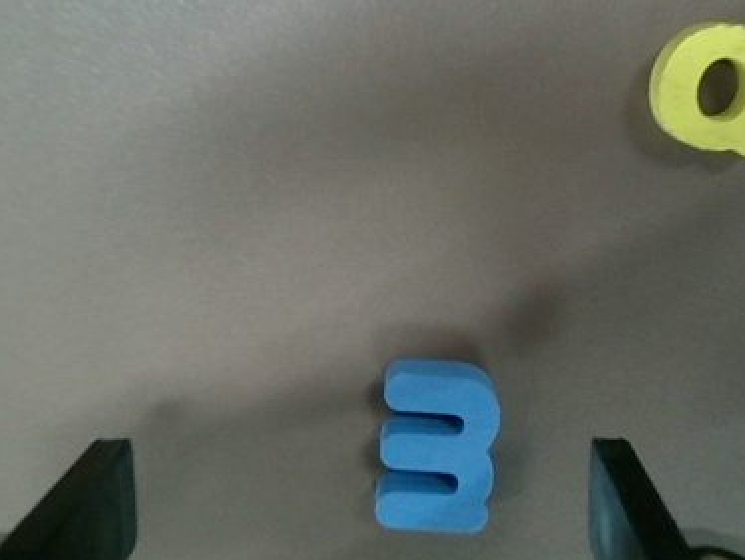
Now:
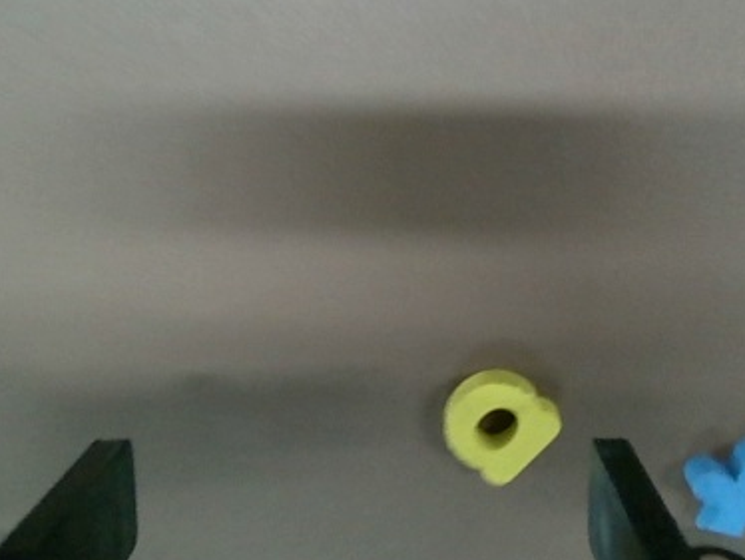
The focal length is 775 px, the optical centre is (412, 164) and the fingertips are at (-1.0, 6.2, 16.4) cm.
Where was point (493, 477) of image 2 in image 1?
out of view
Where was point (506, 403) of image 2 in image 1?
[718, 51]
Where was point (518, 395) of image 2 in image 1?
[726, 33]
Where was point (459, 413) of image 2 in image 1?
[668, 95]
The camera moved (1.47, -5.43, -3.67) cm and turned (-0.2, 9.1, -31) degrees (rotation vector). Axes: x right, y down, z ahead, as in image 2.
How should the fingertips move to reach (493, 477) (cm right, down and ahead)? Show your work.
Match in image 1: out of view, so can't triangulate
Estimated depth ≈ 19.5 cm
Right of the camera = (x - centre x) × depth / focal length = (493 - 412) × 19.5 / 775 = 2.0 cm
Down from the camera = (y - centre y) × depth / focal length = (477 - 164) × 19.5 / 775 = 7.9 cm
Offset = (right, down, depth) - fingertips = (2.0, 7.9, 19.5) - (-1.0, 6.2, 16.4) = (3.0, 1.7, 3.1) cm
Between the fingers? no
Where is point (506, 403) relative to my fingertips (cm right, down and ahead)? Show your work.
Match in image 1: (718, 51)
Lens distortion: small
Without the rotation = (718, 51) rotated by (0.2, -9.1, 31) degrees = (603, 188)
Disparity in y = 188 - 403 = -215 px
Pixels from centre = 188 - 164 = 24 px
Depth = (focal length × move down - pixels from centre × move ahead) / disparity = (775 × (-5.43) - 24 × (-3.67)) / (-215) = (-4208.25 - (-88.08)) / (-215) = -4120.17 / (-215) = 19.2 cm
Right of the camera = (x - centre x) × depth / focal length = (506 - 412) × 19.2 / 775 = 2.3 cm
Down from the camera = (y - centre y) × depth / focal length = (403 - 164) × 19.2 / 775 = 5.9 cm
Offset = (right, down, depth) - fingertips = (2.3, 5.9, 19.2) - (-1.0, 6.2, 16.4) = (3.3, -0.3, 2.8) cm
Between the fingers? no
